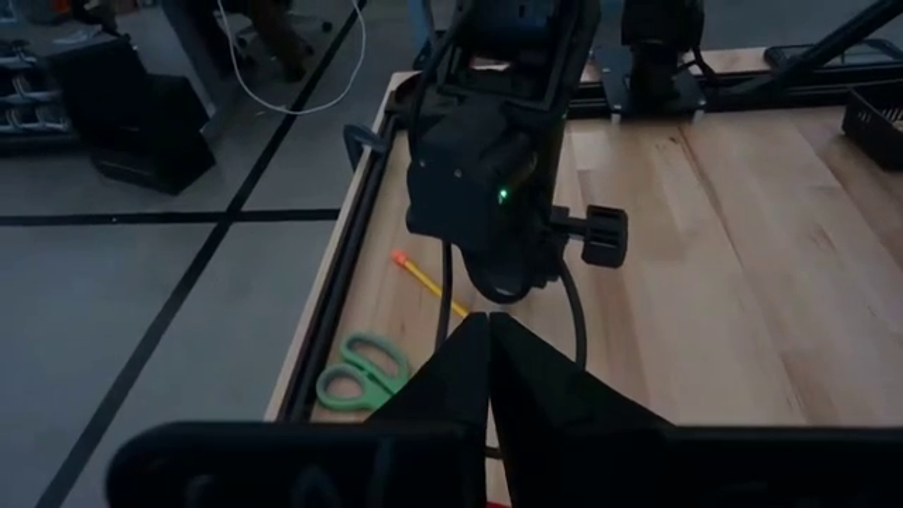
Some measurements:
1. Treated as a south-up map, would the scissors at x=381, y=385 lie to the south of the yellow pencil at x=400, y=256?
no
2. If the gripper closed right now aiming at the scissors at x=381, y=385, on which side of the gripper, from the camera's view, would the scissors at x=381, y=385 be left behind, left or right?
left
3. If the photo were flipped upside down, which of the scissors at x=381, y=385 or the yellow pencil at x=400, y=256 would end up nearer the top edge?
the scissors
